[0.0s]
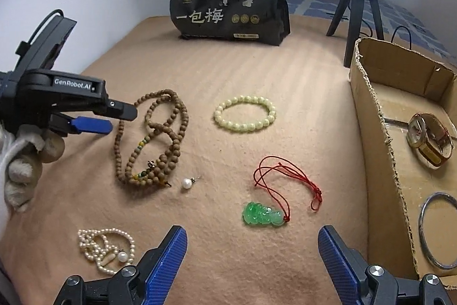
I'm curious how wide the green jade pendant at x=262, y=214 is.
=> Roughly 1.6 centimeters.
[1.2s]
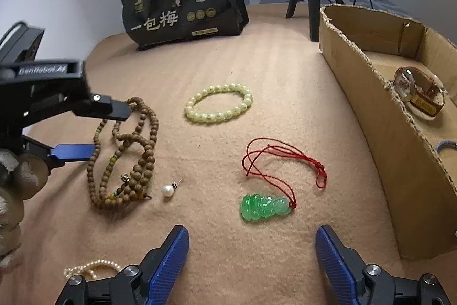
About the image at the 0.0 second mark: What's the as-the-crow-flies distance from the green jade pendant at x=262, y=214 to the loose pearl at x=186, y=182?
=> I get 6.8 centimeters.
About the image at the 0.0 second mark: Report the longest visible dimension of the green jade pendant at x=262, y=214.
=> About 3.1 centimeters, I think.
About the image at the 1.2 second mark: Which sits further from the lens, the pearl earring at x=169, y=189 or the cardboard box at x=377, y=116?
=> That's the pearl earring.
